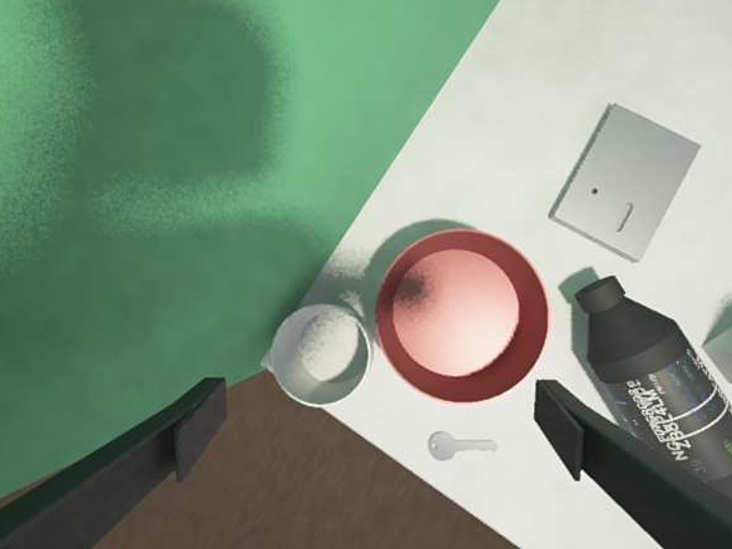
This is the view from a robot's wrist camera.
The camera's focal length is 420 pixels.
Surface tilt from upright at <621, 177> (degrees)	90
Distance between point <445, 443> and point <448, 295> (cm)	11.0
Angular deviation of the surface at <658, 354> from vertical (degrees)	90
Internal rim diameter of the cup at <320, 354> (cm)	6.4
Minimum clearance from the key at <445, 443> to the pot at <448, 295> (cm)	4.1
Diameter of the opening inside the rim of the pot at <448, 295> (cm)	10.9
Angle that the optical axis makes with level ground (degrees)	82
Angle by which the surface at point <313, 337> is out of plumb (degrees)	90
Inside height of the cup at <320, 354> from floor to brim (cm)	4.7
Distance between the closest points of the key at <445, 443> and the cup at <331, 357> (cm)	6.9
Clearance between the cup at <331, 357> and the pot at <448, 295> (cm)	0.7
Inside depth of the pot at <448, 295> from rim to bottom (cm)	5.1
